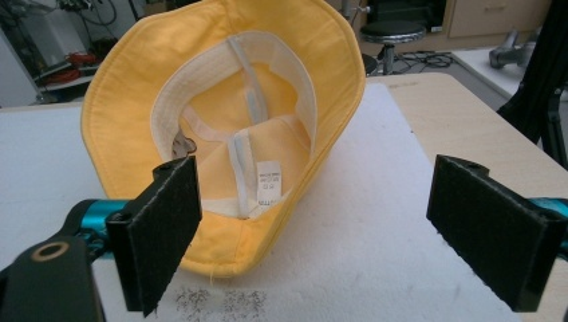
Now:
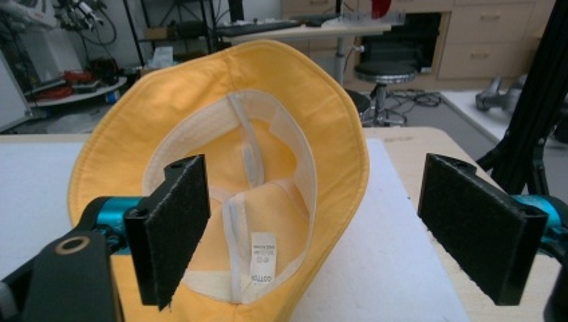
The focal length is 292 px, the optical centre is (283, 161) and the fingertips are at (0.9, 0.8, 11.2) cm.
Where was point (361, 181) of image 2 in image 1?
[356, 92]
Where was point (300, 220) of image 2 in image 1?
[303, 151]
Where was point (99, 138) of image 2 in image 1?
[105, 76]
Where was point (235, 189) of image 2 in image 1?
[239, 128]
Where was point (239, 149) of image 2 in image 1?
[242, 94]
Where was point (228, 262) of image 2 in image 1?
[235, 188]
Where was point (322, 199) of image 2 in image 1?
[321, 120]
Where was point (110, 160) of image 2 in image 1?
[117, 97]
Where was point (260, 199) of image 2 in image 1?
[264, 132]
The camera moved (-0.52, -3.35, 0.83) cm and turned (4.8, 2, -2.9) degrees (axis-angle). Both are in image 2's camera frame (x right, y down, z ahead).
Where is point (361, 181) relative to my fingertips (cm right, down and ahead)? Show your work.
Same point in image 1: (356, 92)
Lens distortion: small
With the camera's turn undone = (356, 92) rotated by (-4.8, -2, 2.9) degrees = (347, 121)
Disparity in y = 121 - 181 = -60 px
Pixels from centre = 121 - 161 = -40 px
Depth = (focal length * move down - pixels from centre * move ahead) / disparity = (292 * (-3.35) - (-40) * 0.83) / (-60) = (-978.2 - (-33.2)) / (-60) = -945 / (-60) = 15.8 cm
Right of the camera = (x - centre x) * depth / focal length = (361 - 283) * 15.8 / 292 = 4.2 cm
Down from the camera = (y - centre y) * depth / focal length = (181 - 161) * 15.8 / 292 = 1.1 cm
From the fingertips = (right, down, depth) - fingertips = (4.2, 1.1, 15.8) - (0.9, 0.8, 11.2) = (3.3, 0.3, 4.6) cm
Between the fingers? no
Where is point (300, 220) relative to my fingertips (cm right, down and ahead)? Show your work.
Same point in image 1: (303, 151)
Lens distortion: small
With the camera's turn undone = (303, 151) rotated by (-4.8, -2, 2.9) degrees = (293, 176)
Disparity in y = 176 - 220 = -44 px
Pixels from centre = 176 - 161 = 15 px
Depth = (focal length * move down - pixels from centre * move ahead) / disparity = (292 * (-3.35) - 15 * 0.83) / (-44) = (-978.2 - 12.45) / (-44) = -990.65 / (-44) = 22.5 cm
Right of the camera = (x - centre x) * depth / focal length = (300 - 283) * 22.5 / 292 = 1.3 cm
Down from the camera = (y - centre y) * depth / focal length = (220 - 161) * 22.5 / 292 = 4.5 cm
From the fingertips = (right, down, depth) - fingertips = (1.3, 4.5, 22.5) - (0.9, 0.8, 11.2) = (0.4, 3.7, 11.3) cm
Between the fingers? no
